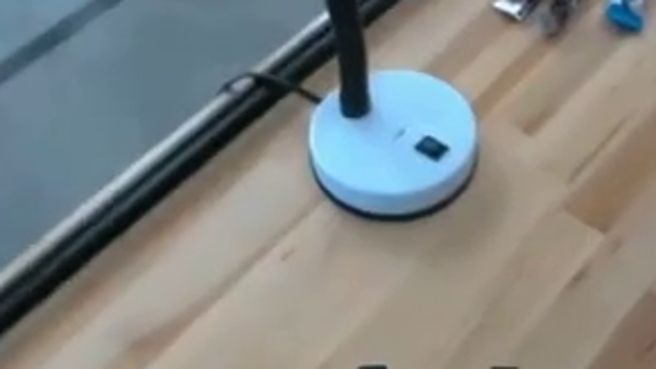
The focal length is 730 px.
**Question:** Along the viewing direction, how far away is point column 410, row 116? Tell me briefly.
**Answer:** The depth is 559 millimetres.

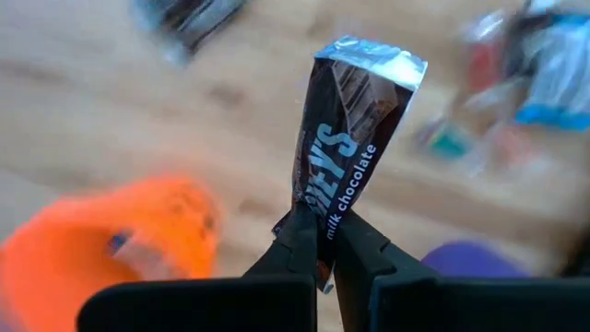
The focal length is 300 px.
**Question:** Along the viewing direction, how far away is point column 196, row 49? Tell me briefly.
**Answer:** The depth is 263 millimetres.

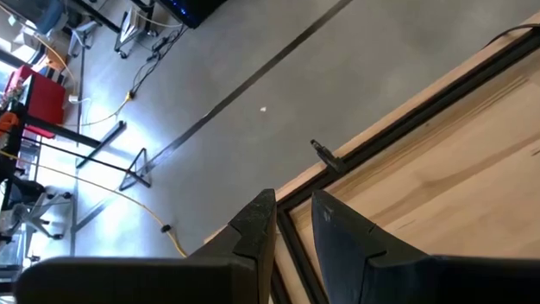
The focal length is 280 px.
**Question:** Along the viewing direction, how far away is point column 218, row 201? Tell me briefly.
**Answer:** The depth is 1743 millimetres.

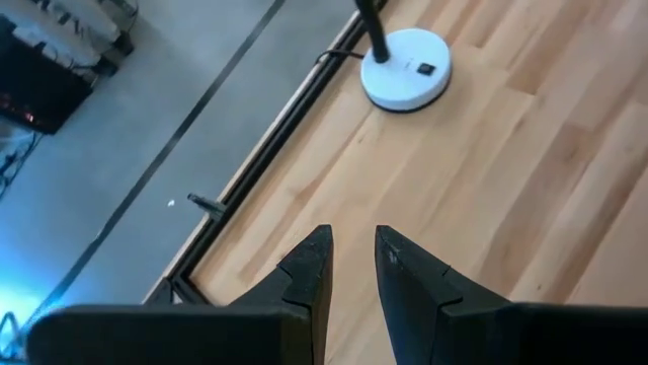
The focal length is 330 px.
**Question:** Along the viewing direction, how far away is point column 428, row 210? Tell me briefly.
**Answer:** The depth is 410 millimetres.

